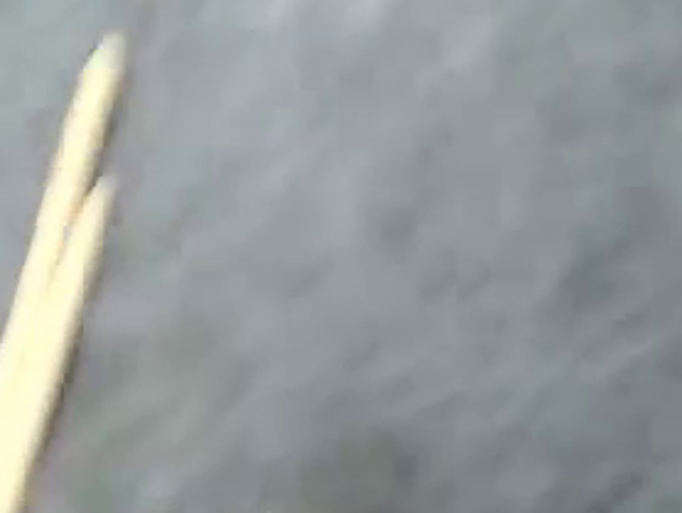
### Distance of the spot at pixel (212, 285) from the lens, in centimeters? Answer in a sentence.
Seen from the camera, the spot at pixel (212, 285) lies at a depth of 17.7 centimeters.

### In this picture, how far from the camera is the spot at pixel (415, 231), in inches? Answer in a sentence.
The distance between the lens and the spot at pixel (415, 231) is 6.8 inches.

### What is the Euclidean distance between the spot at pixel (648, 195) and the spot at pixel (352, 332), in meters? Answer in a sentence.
The spot at pixel (648, 195) and the spot at pixel (352, 332) are 0.048 meters apart.

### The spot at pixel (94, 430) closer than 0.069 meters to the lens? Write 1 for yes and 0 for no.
0

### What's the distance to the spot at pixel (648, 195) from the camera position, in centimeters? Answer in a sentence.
The spot at pixel (648, 195) is at a depth of 16.8 centimeters.

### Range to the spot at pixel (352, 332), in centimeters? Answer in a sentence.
The distance from the camera to the spot at pixel (352, 332) is 16.9 centimeters.

